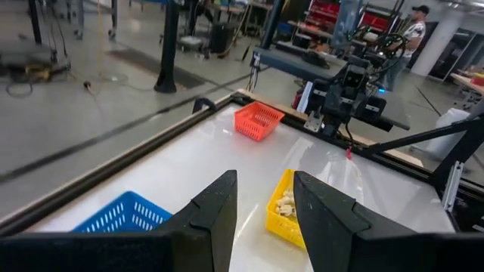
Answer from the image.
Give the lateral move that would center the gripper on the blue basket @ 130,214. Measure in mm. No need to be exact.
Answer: 193 mm to the left.
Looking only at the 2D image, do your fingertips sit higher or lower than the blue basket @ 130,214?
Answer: The fingertips are higher in the 2D image.
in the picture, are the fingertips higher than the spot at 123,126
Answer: No.
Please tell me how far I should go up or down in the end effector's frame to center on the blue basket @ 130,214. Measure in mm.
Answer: It's 192 mm down in the gripper's frame.
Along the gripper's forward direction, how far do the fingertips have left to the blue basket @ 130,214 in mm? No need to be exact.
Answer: Looks like 227 mm.
